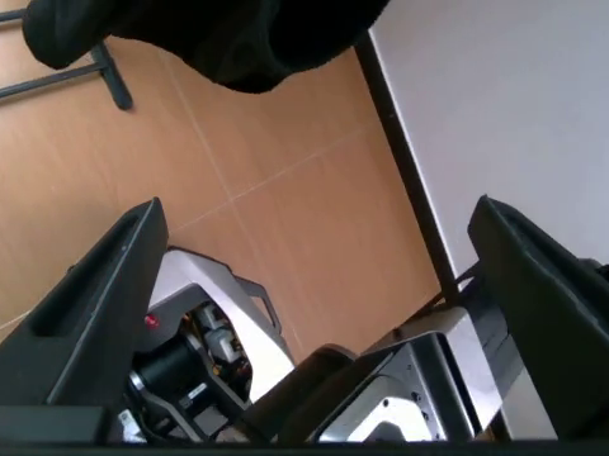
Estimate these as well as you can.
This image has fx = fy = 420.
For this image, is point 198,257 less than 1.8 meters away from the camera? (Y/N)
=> Y.
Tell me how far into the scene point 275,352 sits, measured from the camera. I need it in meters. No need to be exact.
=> 1.11 meters.
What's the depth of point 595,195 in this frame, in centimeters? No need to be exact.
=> 144 centimeters.
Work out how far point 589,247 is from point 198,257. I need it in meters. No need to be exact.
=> 1.39 meters.
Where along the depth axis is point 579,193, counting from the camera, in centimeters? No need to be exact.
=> 148 centimeters.
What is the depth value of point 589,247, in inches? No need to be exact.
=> 60 inches.
